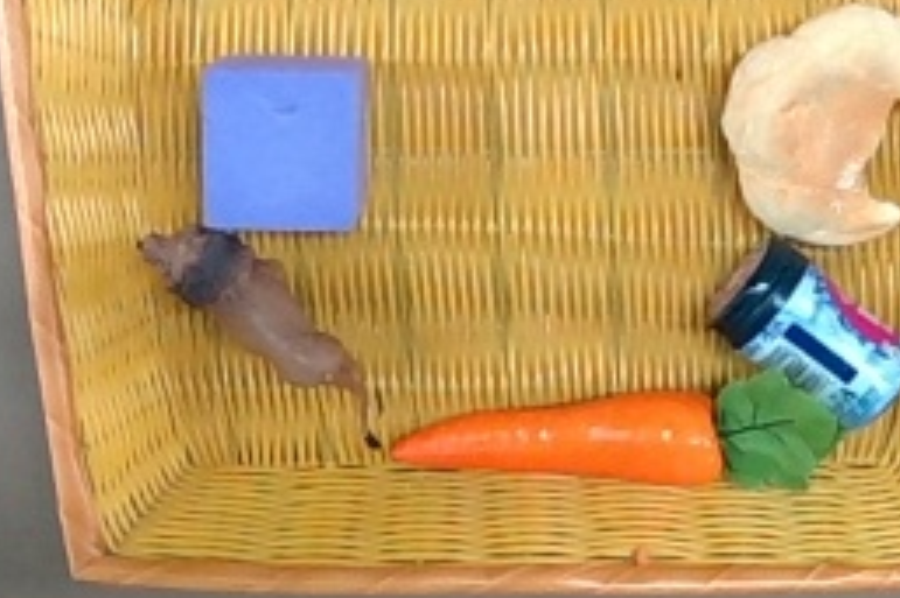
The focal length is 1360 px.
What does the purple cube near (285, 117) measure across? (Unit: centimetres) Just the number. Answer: 6.4
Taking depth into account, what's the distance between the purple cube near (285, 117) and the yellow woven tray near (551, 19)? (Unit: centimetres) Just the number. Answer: 12.1
